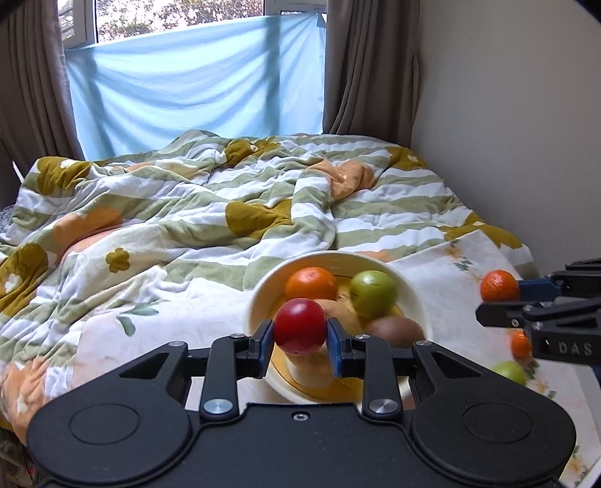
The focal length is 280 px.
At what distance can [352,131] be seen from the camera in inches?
50.02

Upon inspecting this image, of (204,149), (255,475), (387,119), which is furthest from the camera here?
(387,119)

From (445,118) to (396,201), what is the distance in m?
0.538

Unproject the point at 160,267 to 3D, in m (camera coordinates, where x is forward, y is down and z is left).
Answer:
(0.594, 0.014, 0.324)

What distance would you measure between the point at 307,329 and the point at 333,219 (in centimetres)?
64.2

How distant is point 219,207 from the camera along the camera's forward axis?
671 millimetres

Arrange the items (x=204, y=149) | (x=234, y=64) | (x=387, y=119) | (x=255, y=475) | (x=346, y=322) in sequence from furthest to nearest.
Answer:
(x=387, y=119) > (x=234, y=64) > (x=204, y=149) > (x=346, y=322) > (x=255, y=475)

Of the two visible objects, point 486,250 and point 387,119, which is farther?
point 387,119

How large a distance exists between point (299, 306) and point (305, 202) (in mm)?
574

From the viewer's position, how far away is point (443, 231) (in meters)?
0.643

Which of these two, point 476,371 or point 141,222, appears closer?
point 476,371

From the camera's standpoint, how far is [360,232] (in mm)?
701

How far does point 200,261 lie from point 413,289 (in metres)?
0.475

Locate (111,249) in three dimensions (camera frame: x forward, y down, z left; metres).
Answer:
(0.567, -0.030, 0.458)

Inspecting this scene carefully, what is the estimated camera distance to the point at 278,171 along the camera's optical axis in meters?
0.883

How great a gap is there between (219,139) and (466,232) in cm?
95.8

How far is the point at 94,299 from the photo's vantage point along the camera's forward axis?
0.512 m

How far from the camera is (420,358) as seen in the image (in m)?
0.085

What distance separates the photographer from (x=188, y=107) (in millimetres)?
1124

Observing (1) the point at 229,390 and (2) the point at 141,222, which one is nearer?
(1) the point at 229,390

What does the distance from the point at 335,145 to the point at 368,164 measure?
252mm

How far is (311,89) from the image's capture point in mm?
1231

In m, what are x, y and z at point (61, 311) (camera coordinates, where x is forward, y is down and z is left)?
(0.474, 0.118, 0.564)
